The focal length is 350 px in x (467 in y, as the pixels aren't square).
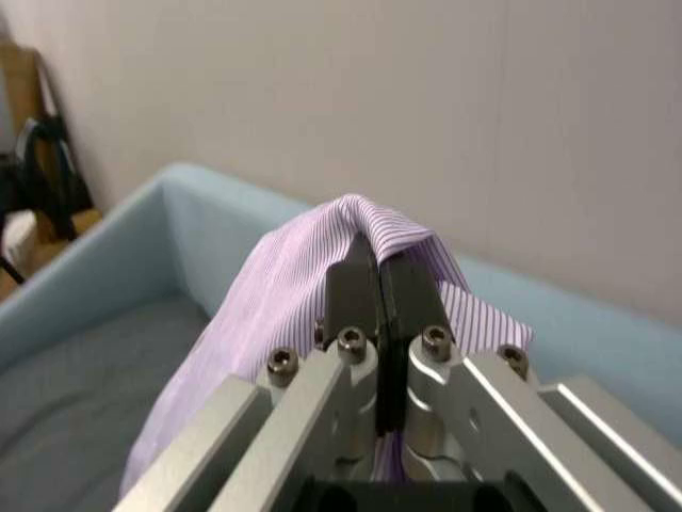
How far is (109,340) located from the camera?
1.057 m

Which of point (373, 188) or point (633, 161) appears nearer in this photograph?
point (633, 161)

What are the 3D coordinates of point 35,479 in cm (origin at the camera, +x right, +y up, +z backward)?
(-59.8, -32.9, -68.2)

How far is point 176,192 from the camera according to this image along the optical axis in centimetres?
123.3

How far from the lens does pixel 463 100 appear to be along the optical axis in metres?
0.581

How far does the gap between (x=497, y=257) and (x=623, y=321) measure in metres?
0.197

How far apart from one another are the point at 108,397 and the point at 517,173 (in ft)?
3.209

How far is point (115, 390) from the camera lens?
0.874 metres

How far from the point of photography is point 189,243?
4.119 ft

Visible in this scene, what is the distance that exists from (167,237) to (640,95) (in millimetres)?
1372

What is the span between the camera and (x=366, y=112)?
72.8 cm

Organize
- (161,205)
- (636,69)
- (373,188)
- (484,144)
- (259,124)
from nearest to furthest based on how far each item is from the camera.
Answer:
1. (636,69)
2. (484,144)
3. (373,188)
4. (259,124)
5. (161,205)

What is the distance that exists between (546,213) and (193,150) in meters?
1.206

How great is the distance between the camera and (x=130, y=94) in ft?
5.228

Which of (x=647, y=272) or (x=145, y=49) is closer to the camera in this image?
(x=647, y=272)

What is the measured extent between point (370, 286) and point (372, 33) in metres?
0.647

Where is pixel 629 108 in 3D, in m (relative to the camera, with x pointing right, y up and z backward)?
(0.369, 0.141, -0.436)

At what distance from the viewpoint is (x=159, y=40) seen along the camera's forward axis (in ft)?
4.180

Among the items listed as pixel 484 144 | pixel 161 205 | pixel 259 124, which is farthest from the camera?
pixel 161 205

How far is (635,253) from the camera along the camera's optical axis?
0.468 metres

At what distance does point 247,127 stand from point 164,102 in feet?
1.852

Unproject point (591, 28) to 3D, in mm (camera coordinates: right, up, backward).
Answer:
(327, 220, -442)

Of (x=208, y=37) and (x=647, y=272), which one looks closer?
(x=647, y=272)
